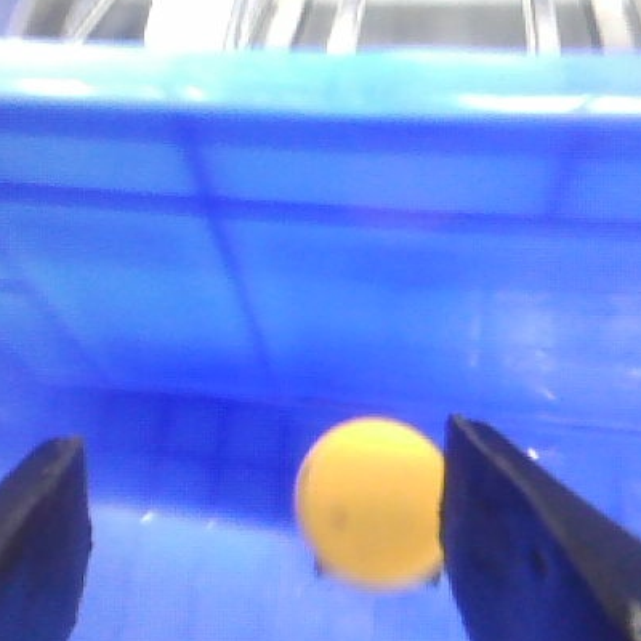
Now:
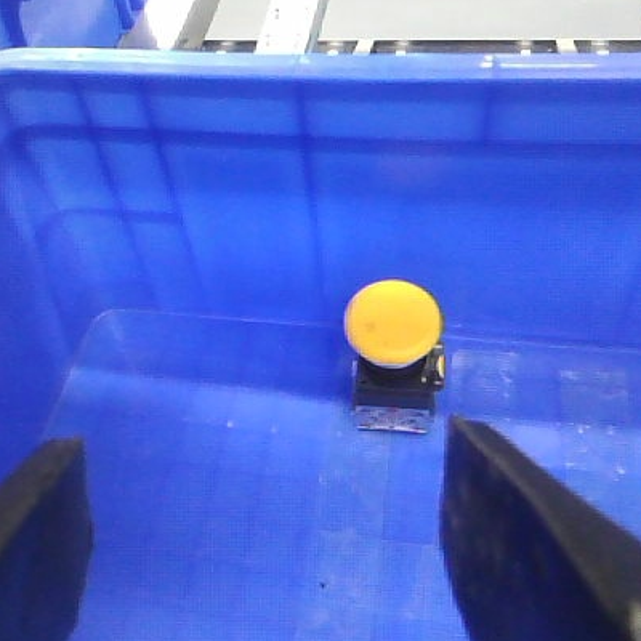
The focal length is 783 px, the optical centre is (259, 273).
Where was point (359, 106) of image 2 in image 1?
[305, 155]
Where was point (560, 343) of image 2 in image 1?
[628, 436]
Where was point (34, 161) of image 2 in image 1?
out of view
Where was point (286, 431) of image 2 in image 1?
[219, 588]
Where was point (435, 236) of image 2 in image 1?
[445, 325]
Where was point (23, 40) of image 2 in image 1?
out of view
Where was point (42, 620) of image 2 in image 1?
on the gripper
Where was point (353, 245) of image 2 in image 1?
[310, 328]
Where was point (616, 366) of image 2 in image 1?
out of view
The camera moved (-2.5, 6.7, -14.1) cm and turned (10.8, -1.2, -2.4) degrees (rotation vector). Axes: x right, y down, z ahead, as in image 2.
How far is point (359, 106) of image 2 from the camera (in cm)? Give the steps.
Same point in image 1: (305, 155)
Lens distortion: small
Without the rotation = (305, 155) rotated by (-10.8, 1.2, 2.4) degrees = (323, 306)
Disparity in y = 306 − 106 = 200 px
Pixels from centre = 306 − 273 = 33 px
Depth = (focal length × move down − pixels from centre × move ahead) / disparity = (783 × 6.7 − 33 × (-14.1)) / 200 = (5246.1 − (-465.3)) / 200 = 5711.4 / 200 = 28.6 cm
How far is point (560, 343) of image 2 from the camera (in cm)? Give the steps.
Same point in image 1: (628, 436)
Lens distortion: small
Without the rotation = (628, 436) rotated by (-10.8, 1.2, 2.4) degrees = (661, 618)
Disparity in y = 618 − 343 = 275 px
Pixels from centre = 618 − 273 = 345 px
Depth = (focal length × move down − pixels from centre × move ahead) / disparity = (783 × 6.7 − 345 × (-14.1)) / 275 = (5246.1 − (-4864.5)) / 275 = 10110.6 / 275 = 36.8 cm
